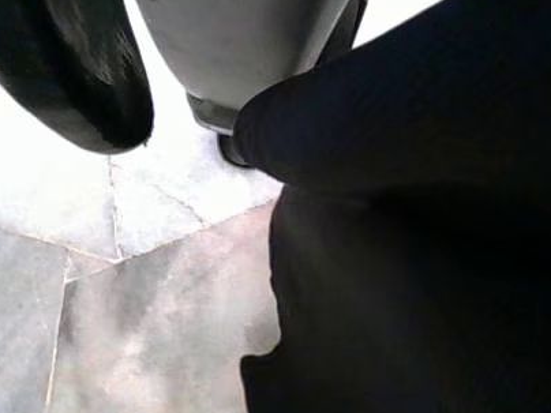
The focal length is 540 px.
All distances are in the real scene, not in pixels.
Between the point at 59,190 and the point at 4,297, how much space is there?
12.5 cm

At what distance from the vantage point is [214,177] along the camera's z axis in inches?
23.04

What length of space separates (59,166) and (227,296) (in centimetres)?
22.6

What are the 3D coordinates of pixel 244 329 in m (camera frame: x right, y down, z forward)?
(-0.032, 0.129, 0.574)

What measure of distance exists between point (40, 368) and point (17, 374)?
0.080ft

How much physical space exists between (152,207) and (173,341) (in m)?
0.143

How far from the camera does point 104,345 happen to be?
580 mm

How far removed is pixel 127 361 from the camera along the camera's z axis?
0.578 metres

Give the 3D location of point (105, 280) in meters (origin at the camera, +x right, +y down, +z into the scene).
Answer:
(-0.180, 0.078, 0.582)

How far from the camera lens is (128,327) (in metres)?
0.581

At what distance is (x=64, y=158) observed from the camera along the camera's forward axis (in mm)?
586

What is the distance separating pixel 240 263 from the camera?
57.9 centimetres

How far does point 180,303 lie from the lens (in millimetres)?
581

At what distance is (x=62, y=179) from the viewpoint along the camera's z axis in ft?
1.919

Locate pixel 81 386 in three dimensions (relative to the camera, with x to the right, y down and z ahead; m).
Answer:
(-0.203, 0.188, 0.577)

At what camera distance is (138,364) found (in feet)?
1.896

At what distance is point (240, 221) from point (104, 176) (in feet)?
0.504

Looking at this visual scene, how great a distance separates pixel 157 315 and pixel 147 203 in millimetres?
119
